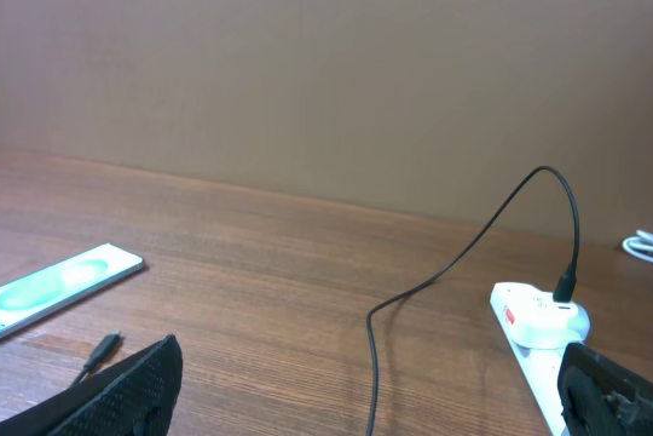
the phone depth value: 35.0 centimetres
the phone L-R distance from jaws: Left by 31.4 centimetres
